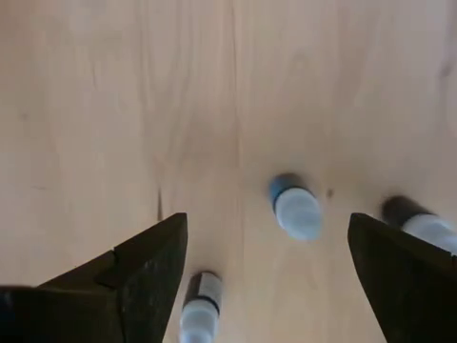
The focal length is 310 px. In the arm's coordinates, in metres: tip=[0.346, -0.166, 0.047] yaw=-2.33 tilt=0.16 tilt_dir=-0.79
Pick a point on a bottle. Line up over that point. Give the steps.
Bottle: at (294, 210)
Spot straight below the gripper: (251, 193)
Gap right in the picture ≈ 0.018 m
Gap up in the picture ≈ -0.001 m
Picture right, in the arm's axes = (cos(yaw), sin(yaw)) = (cos(-2.33), sin(-2.33)) = (-0.688, -0.725)
Picture up, in the arm's axes = (-sin(yaw), cos(yaw)) = (0.725, -0.688)
Move = gap right · picture right + gap up · picture up = 0.018 · (-0.688, -0.725) + (-0.001) · (0.725, -0.688) = (-0.013, -0.012) m
New position = tip + move = (0.346, -0.166) + (-0.013, -0.012) = (0.333, -0.178) m
Length of the move = √((-0.013)² + (-0.012)²) = 0.018 m
Lined up already (within 0.02 m)? 0.018 < 0.02, so yes
